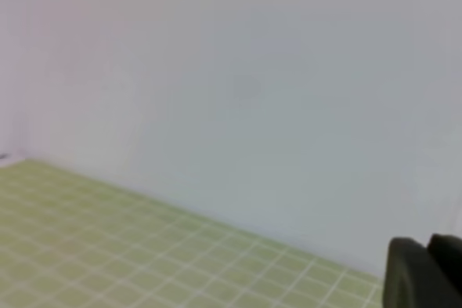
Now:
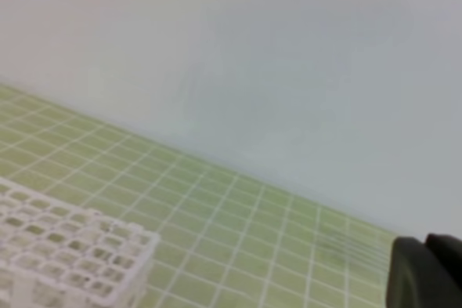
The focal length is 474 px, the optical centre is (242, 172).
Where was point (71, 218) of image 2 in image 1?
out of view
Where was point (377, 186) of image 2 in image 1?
out of view
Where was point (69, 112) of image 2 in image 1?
[306, 259]
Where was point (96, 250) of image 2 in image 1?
out of view
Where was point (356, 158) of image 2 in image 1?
out of view
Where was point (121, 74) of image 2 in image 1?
[361, 214]
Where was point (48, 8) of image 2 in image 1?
[277, 153]
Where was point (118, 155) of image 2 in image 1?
out of view
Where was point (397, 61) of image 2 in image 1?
out of view
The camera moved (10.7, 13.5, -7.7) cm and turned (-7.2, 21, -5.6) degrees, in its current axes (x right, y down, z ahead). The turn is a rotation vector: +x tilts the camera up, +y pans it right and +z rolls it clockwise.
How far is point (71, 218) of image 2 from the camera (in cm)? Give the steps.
Match in image 1: out of view, so can't triangulate
Depth ≈ 42.8 cm
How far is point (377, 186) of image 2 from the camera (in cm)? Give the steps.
Match in image 1: out of view, so can't triangulate
Depth ≈ 75.4 cm
